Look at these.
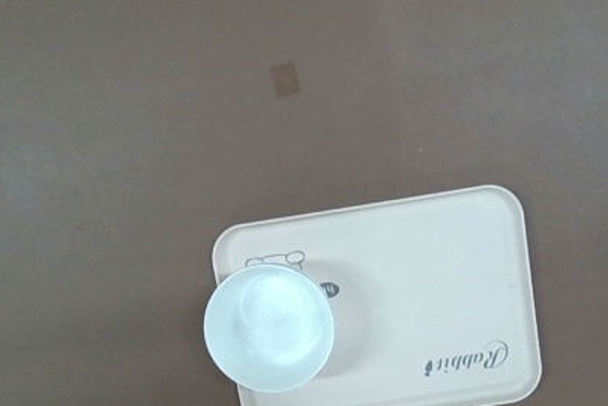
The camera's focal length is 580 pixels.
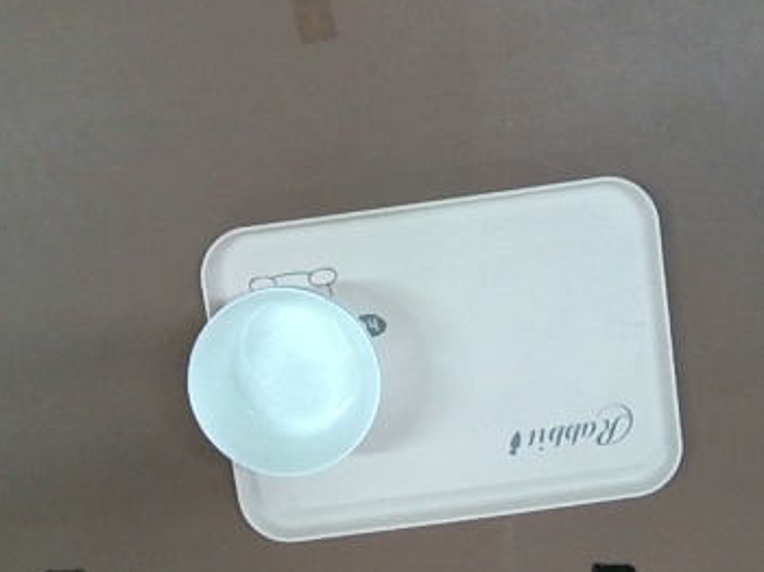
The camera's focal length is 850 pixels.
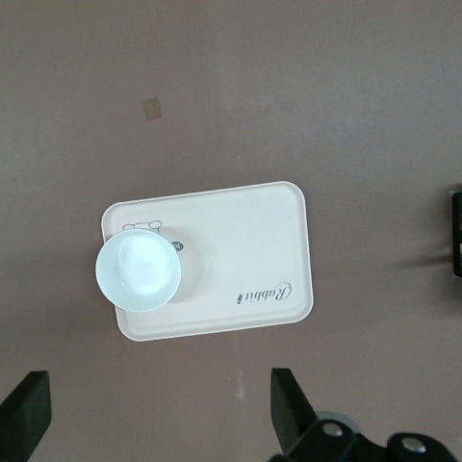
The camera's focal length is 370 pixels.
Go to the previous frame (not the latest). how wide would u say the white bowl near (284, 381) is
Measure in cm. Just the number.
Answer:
12
